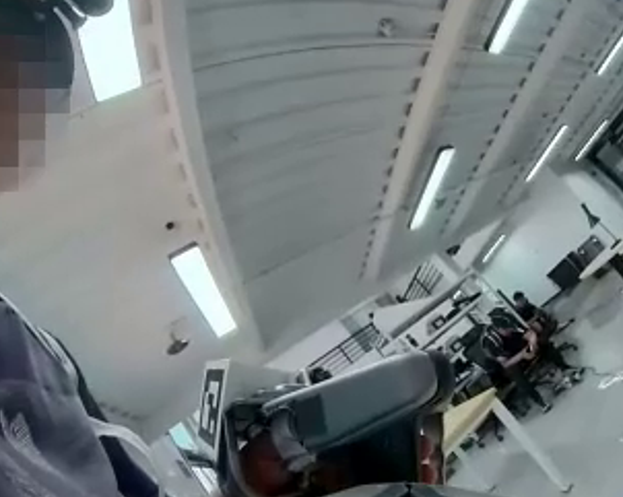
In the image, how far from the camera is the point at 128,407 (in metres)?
3.222

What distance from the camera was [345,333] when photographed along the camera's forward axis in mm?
4502

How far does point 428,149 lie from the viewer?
312.5 cm

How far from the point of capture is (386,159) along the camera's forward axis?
10.110ft

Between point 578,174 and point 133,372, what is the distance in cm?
644.0

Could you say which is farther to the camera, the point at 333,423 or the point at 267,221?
the point at 267,221

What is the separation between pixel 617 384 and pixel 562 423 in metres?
0.540

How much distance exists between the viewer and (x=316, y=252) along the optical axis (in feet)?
11.450

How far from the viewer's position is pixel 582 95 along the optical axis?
12.132 ft

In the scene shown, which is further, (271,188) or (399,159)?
(399,159)

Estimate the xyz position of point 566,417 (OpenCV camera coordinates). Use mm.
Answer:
(1906, 1242, 1599)

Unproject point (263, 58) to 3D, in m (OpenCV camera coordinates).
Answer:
(-0.322, -1.100, 1.835)

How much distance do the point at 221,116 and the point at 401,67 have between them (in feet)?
4.555

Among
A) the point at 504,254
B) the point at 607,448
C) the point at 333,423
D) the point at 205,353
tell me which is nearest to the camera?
the point at 333,423

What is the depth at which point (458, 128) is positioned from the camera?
10.652 feet

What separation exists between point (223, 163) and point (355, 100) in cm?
106.8

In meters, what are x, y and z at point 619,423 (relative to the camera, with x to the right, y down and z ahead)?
(1.708, 0.929, 0.995)

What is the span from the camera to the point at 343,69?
2141mm

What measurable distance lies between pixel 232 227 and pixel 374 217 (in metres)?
1.740

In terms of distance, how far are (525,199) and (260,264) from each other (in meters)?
3.926

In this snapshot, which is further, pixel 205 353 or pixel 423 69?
pixel 205 353

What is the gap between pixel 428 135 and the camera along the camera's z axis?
284.7 centimetres

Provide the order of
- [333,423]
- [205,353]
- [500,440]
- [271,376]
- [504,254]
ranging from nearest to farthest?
[333,423], [271,376], [500,440], [205,353], [504,254]
